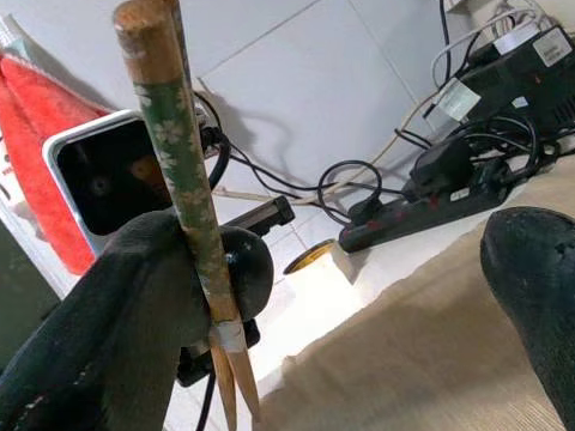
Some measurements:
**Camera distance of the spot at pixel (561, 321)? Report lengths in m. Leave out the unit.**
0.074

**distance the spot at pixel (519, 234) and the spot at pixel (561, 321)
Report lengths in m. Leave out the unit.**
0.017

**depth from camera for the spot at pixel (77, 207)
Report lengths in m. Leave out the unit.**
0.213

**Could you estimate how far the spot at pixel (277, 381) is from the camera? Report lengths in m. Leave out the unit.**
0.450

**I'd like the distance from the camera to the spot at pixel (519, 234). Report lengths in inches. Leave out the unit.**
3.3

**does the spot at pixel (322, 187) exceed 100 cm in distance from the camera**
No

